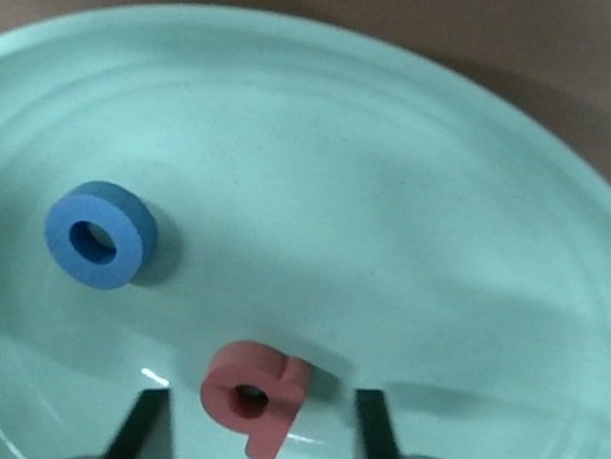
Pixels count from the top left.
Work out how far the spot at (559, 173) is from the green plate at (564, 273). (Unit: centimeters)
3.1
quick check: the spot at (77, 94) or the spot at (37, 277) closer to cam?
spot at (77, 94)
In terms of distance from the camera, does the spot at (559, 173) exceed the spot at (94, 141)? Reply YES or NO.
NO
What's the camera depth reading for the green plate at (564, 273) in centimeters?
13.2
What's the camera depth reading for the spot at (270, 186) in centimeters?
13.8
